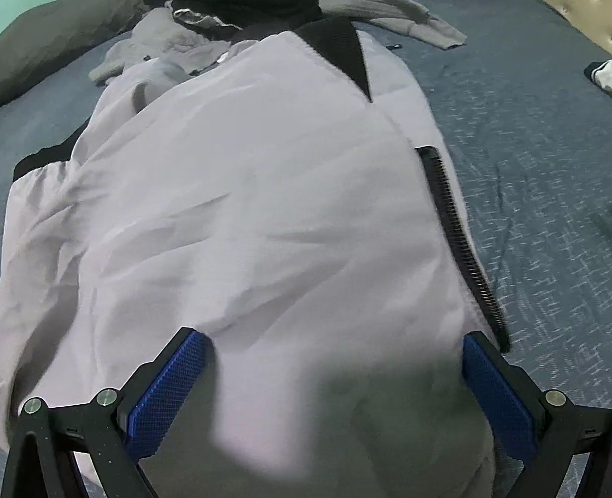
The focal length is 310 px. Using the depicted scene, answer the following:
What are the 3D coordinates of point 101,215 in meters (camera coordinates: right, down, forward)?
(-0.114, -0.017, 0.144)

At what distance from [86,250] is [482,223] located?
0.844 ft

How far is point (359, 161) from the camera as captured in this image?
11.7 cm

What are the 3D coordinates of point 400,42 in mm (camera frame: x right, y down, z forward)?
(134, -306, 367)

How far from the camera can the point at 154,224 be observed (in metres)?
0.129

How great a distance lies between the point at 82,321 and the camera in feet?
0.428

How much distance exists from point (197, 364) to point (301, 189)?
3.08 inches

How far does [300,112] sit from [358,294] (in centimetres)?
7.8

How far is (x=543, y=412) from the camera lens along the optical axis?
0.056 metres

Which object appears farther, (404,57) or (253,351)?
(404,57)

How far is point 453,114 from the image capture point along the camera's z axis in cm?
26.4

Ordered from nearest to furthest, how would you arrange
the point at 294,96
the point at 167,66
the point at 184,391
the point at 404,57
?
the point at 184,391
the point at 294,96
the point at 167,66
the point at 404,57

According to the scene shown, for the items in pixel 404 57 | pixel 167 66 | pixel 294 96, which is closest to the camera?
pixel 294 96

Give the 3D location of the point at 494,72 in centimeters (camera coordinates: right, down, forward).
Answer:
(25.7, -24.4, 31.6)

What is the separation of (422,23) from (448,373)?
53.1cm

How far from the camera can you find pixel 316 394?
0.101 m

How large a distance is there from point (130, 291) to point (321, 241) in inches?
3.53

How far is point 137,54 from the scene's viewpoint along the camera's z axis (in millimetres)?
313

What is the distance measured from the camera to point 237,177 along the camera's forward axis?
127mm

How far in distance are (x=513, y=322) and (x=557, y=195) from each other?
13.8 cm

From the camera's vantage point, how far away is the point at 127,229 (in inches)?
5.23

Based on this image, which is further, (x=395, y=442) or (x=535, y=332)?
(x=535, y=332)

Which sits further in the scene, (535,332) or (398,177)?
(535,332)
